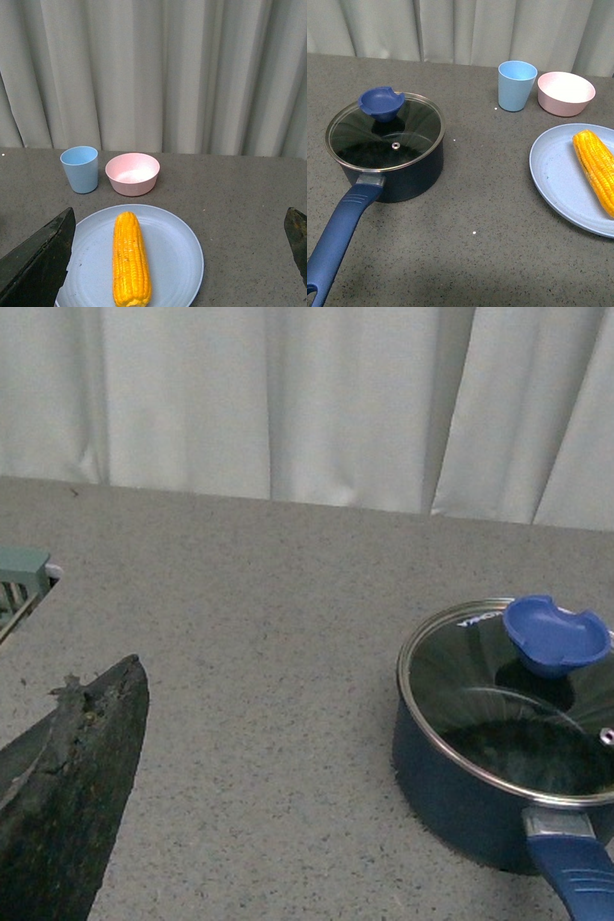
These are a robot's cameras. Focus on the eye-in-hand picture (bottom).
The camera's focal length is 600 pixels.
Need the left-right offset of the pot at pixel column 506, row 785 wrt the fingertips. Give it in mm. No need to be exact. Answer in a sentence.
The arm's lateral step to align the jaws with the pot at pixel column 506, row 785 is 78 mm to the right.

Along the approach vector, what's the offset from the TCP to the pot at pixel column 506, row 785, in mm? No need to be exact. Answer in a sentence.
Depth-wise, along the approach, the pot at pixel column 506, row 785 lies in front of the fingers by 137 mm.

Along the gripper frame's vertical axis, how far is the pot at pixel column 506, row 785 from where the gripper points, in mm? No need to be exact. Answer in a sentence.
Seen from the wrist camera, the pot at pixel column 506, row 785 sits off the gripper axis vertically, at 190 mm down.

